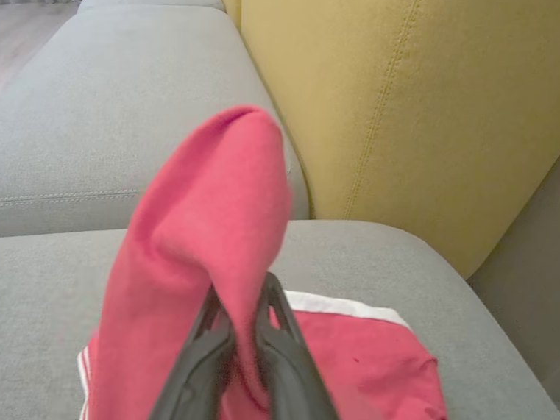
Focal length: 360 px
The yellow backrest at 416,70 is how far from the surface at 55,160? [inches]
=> 18.4
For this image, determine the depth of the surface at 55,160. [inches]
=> 19.1
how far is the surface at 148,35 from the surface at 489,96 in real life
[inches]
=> 32.6
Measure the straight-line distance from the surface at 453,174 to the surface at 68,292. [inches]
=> 18.3
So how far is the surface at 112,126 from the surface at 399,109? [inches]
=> 16.1
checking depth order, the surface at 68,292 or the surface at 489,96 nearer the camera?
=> surface at 68,292
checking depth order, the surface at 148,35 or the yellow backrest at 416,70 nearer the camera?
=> yellow backrest at 416,70
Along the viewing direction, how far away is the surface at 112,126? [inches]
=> 21.8
